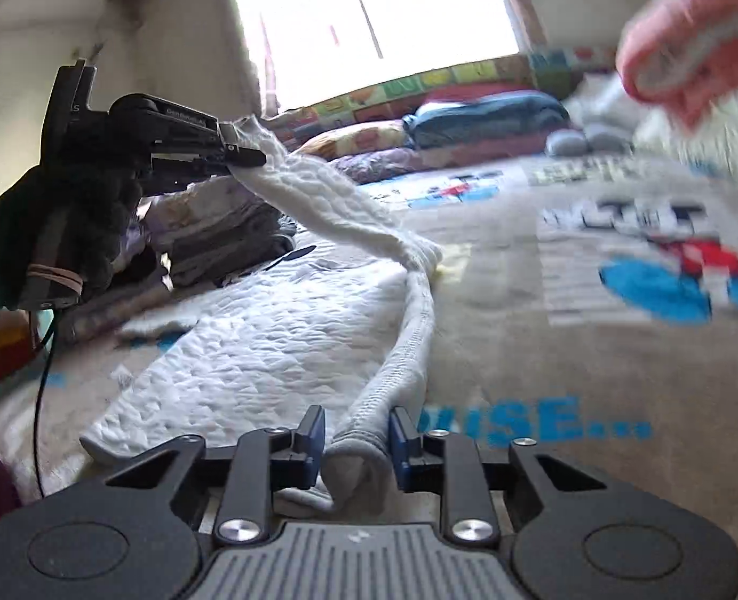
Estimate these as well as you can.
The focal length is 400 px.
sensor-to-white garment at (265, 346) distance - 33.9 centimeters
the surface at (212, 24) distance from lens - 173.4 centimeters
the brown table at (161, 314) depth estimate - Not in view
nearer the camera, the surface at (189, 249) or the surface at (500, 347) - The surface at (500, 347)
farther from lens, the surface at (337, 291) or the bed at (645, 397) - The surface at (337, 291)
